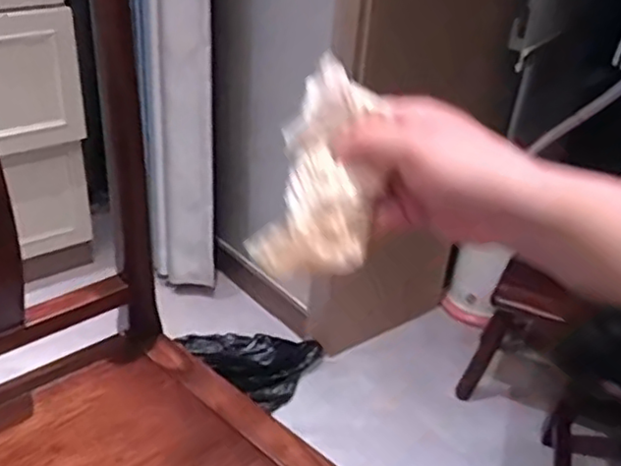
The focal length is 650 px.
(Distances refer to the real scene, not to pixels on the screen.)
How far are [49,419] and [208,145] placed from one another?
897mm

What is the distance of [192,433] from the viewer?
62.3 cm

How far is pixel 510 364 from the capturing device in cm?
148.5

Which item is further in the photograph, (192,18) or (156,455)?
(192,18)

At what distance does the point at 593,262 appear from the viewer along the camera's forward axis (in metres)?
0.37

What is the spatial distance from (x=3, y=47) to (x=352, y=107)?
1208mm

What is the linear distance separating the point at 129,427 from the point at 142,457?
4.1cm

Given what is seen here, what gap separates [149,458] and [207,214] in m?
0.94

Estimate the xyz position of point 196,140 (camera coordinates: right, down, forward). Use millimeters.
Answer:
(-258, -202, 1427)

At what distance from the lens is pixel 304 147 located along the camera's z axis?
0.42m

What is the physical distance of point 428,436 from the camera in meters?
1.28

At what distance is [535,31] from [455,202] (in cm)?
122.0

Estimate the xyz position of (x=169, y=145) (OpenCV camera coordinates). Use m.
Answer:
(-0.318, -0.191, 1.432)

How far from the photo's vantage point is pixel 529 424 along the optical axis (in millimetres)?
1313

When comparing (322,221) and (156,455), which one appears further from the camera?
(156,455)

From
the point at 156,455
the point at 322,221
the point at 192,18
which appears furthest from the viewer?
the point at 192,18

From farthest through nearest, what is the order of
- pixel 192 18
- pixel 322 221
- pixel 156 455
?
pixel 192 18 > pixel 156 455 > pixel 322 221

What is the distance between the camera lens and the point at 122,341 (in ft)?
2.39

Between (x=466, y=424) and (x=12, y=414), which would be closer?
(x=12, y=414)

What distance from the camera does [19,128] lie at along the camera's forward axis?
142.0cm

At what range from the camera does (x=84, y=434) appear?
1.977 ft

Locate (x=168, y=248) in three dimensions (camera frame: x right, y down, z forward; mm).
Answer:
(-347, 39, 1544)

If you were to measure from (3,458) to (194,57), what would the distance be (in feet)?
3.14
